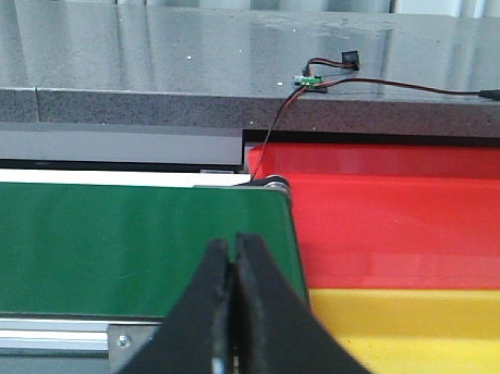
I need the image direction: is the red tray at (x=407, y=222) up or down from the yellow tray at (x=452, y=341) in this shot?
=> up
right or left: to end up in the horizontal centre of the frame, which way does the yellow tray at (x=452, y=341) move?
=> left
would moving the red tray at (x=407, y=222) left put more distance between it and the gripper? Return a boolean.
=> false
